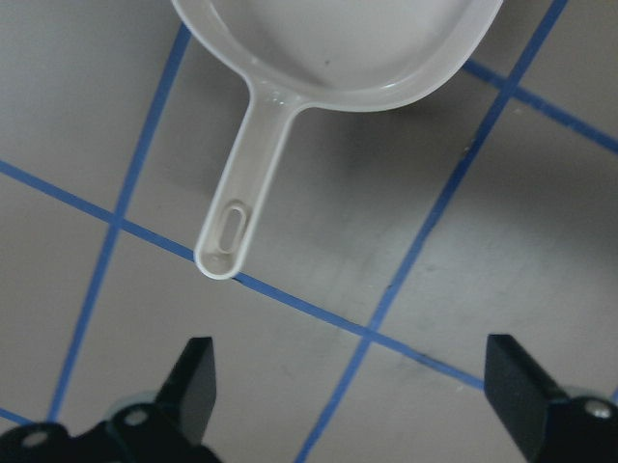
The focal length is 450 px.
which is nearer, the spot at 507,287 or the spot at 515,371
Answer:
the spot at 515,371
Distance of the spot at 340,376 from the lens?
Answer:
16.8 in
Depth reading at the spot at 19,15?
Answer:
13.4 in
